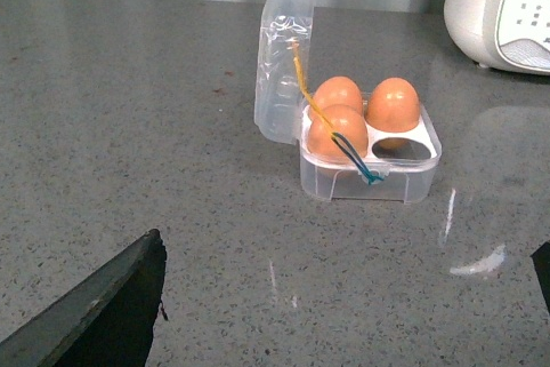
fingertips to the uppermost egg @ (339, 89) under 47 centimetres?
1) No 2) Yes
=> 2
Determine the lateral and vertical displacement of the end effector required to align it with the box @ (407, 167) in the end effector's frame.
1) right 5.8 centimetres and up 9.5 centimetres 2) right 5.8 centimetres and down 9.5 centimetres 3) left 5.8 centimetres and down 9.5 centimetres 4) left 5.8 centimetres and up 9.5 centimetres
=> 2
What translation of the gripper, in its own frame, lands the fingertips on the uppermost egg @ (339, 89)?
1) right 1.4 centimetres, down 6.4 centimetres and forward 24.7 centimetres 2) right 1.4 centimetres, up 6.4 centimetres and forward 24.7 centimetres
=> 1
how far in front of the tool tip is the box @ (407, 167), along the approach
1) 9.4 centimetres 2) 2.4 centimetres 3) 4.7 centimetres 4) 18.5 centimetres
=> 4
